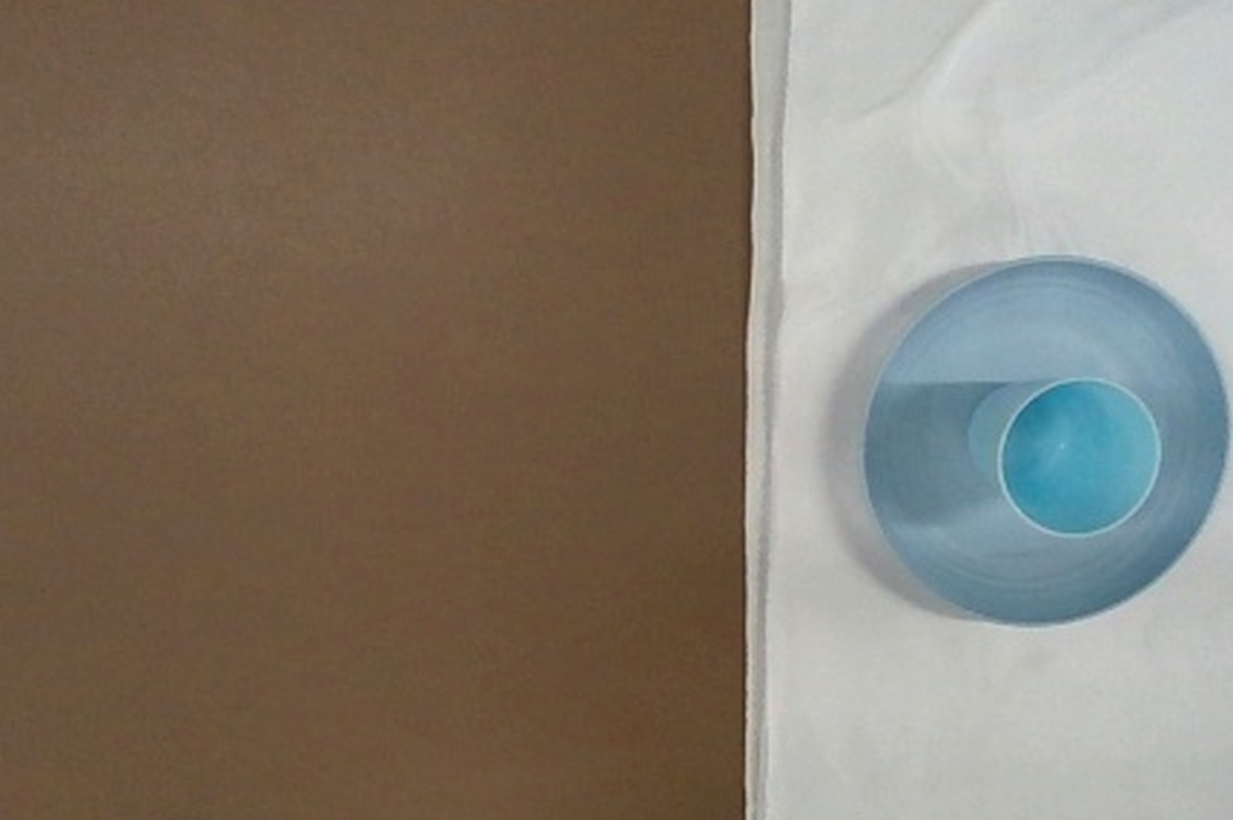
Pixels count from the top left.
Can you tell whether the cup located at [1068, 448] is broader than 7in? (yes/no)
No
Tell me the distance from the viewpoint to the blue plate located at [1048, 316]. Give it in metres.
About 0.59m
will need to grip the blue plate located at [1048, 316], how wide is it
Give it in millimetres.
About 199mm
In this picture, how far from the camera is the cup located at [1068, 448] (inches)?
About 23in
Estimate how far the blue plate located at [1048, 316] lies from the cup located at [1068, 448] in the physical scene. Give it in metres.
About 0.07m
